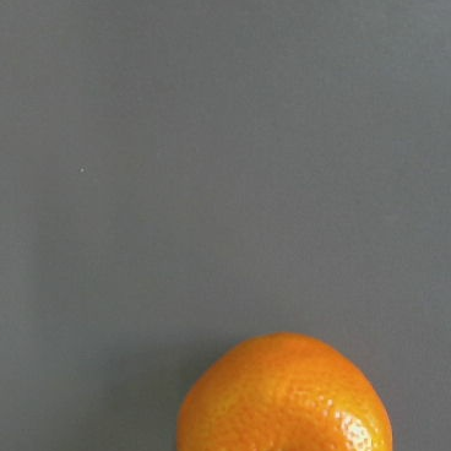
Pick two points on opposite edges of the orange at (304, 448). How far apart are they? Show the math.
True span ≈ 6.8 cm
Edge pixels: (177, 448), (391, 448)
Span in the image = 391 - 177 = 214 px
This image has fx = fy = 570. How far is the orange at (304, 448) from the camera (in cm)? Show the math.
Depth = focal length × true span / span in the image = 570 × 6.8 / 214 = 18.1 cm
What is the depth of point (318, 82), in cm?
21.9
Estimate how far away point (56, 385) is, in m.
0.24
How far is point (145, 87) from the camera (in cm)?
22.8
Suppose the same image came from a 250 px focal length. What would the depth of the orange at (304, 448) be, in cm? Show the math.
Depth = focal length × true span / span in the image = 250 × 6.8 / 214 = 7.9 cm
